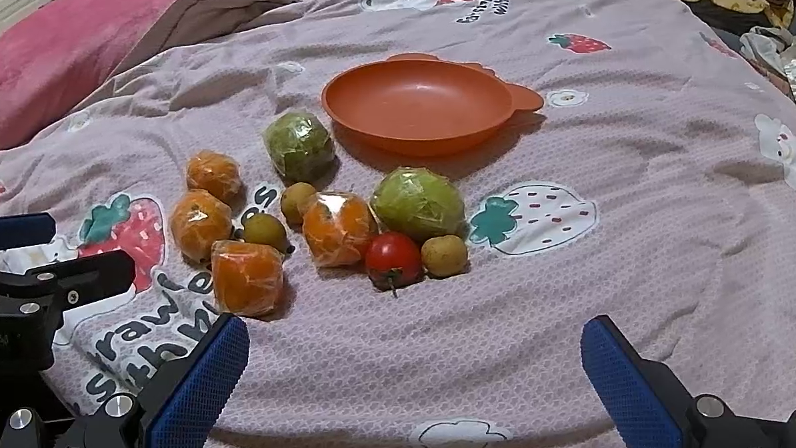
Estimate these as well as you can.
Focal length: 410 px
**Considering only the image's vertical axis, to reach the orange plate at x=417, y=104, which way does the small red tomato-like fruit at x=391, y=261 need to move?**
up

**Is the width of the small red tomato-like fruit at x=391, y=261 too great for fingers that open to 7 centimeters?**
No

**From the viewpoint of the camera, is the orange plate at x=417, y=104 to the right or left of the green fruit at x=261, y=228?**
right

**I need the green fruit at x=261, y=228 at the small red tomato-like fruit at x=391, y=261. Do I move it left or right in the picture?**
right

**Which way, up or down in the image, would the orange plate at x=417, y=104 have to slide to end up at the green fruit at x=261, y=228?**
down

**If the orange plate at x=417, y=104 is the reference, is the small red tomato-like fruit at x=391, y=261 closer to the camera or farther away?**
closer

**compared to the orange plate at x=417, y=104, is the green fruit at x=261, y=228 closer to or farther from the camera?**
closer

